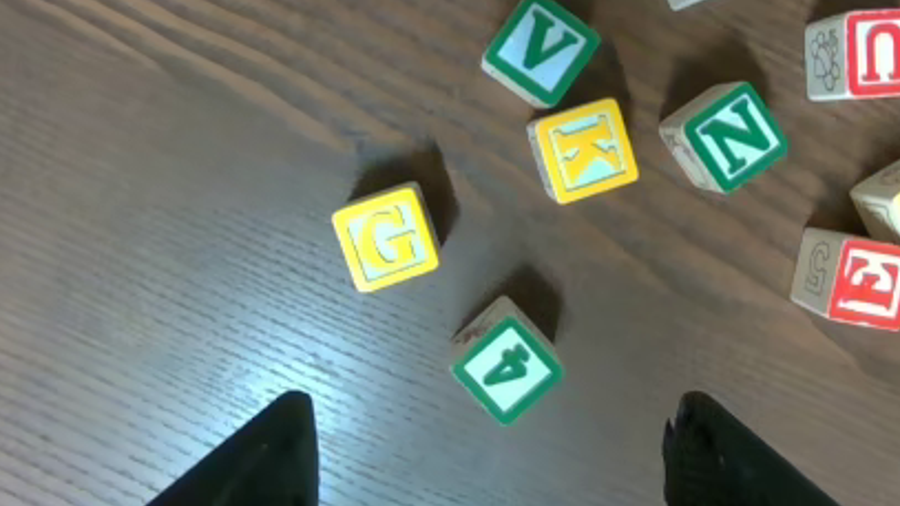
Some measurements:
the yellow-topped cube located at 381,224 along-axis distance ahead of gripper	14 centimeters
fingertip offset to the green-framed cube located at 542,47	Right by 2 centimeters, up by 0 centimeters and forward by 17 centimeters
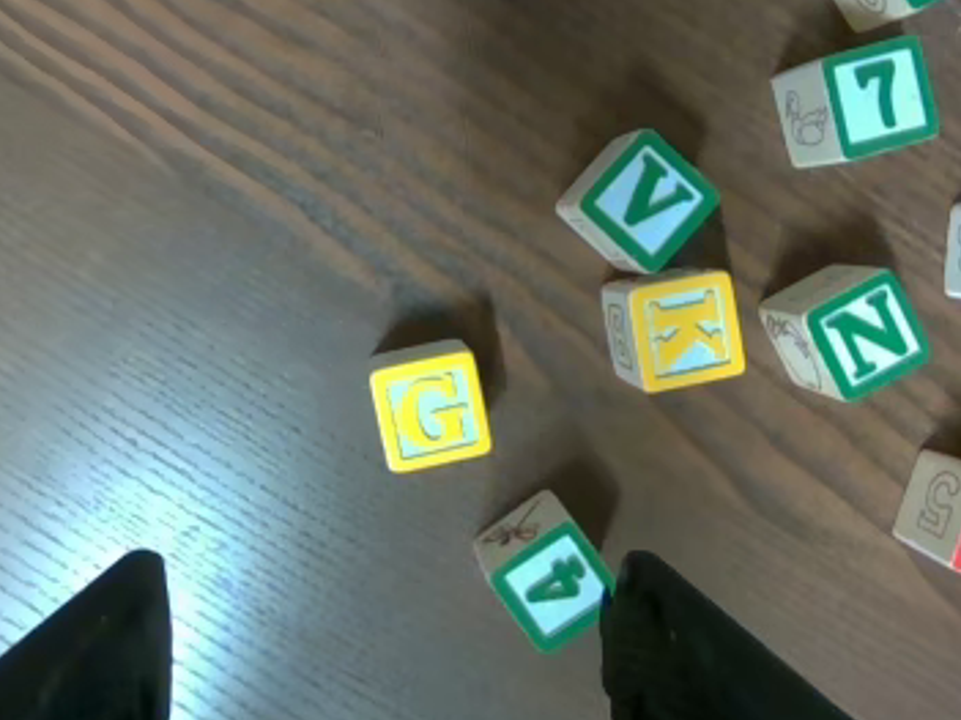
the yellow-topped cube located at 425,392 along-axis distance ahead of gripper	14 centimeters
